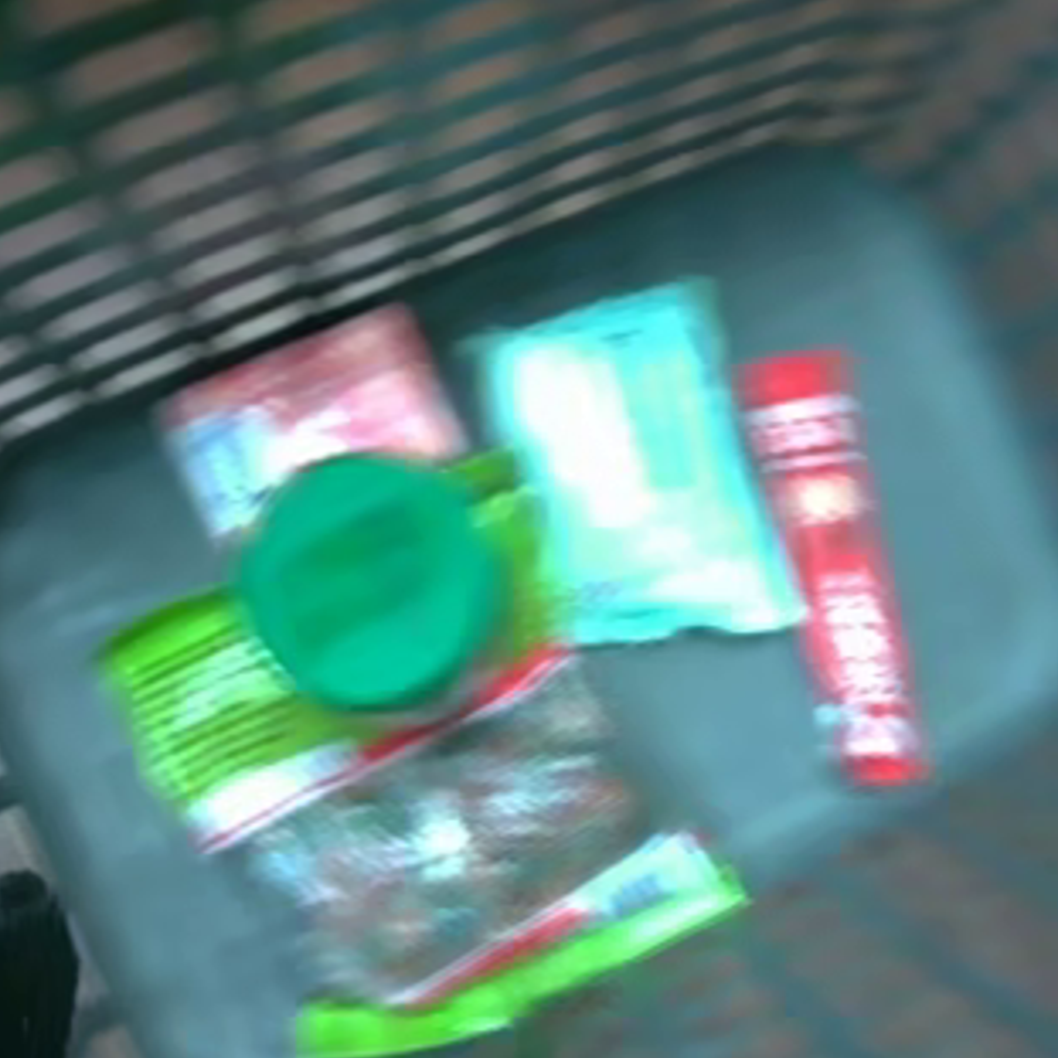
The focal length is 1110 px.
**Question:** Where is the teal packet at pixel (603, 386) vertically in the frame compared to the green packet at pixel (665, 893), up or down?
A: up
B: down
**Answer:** A

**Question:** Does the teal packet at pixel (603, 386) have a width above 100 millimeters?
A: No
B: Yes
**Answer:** A

